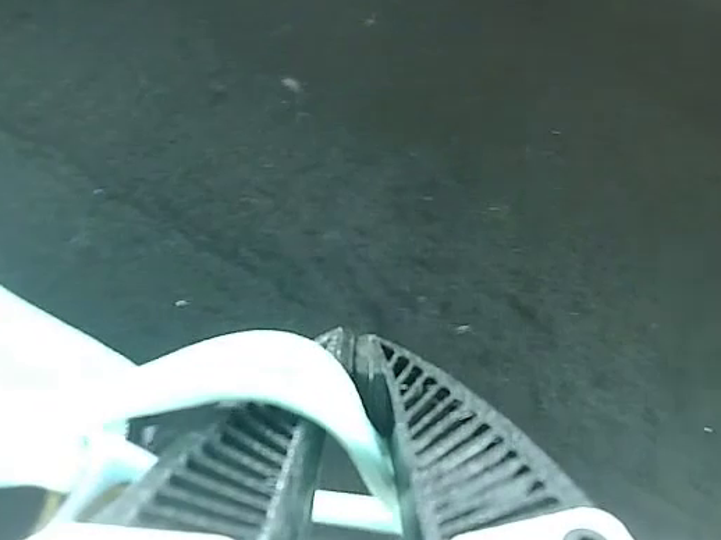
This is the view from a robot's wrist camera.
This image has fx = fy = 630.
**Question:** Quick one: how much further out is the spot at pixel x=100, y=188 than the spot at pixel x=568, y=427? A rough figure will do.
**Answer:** about 5 cm

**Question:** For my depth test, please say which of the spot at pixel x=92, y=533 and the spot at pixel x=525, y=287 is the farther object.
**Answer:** the spot at pixel x=525, y=287

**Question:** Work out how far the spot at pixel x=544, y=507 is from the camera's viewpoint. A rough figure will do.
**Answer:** about 8 cm

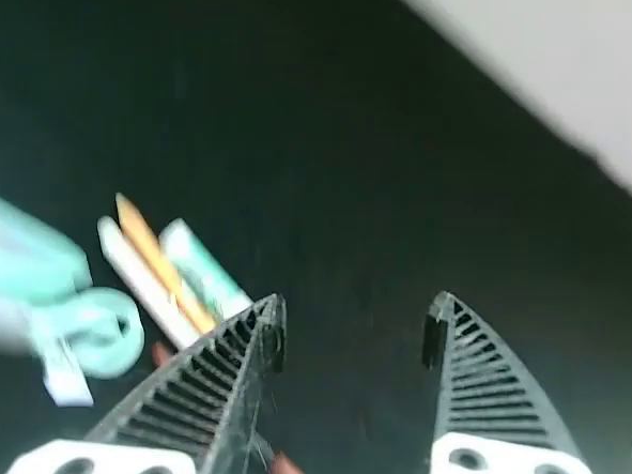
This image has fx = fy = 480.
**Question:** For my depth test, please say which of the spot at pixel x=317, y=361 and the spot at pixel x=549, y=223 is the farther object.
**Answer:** the spot at pixel x=549, y=223

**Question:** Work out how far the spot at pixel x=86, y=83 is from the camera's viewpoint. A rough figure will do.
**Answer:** about 36 cm

